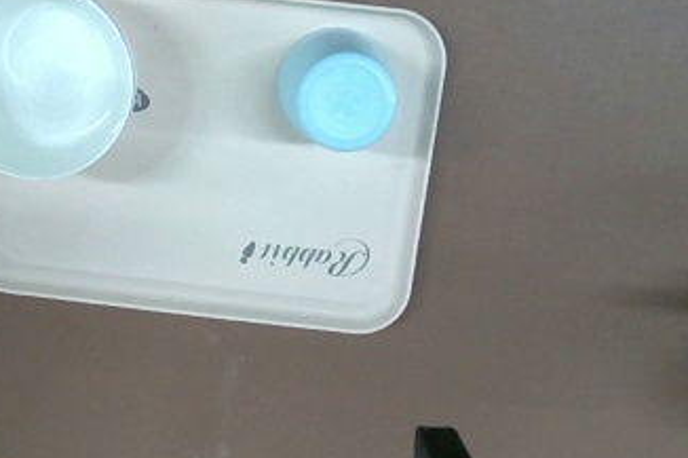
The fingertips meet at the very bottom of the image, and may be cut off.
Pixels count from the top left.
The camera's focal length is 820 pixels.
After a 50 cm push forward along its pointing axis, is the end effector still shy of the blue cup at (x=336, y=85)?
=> No.
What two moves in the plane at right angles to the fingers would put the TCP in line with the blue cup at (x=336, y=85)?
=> Needs 7.0 cm right and 6.4 cm up to point at the blue cup at (x=336, y=85).
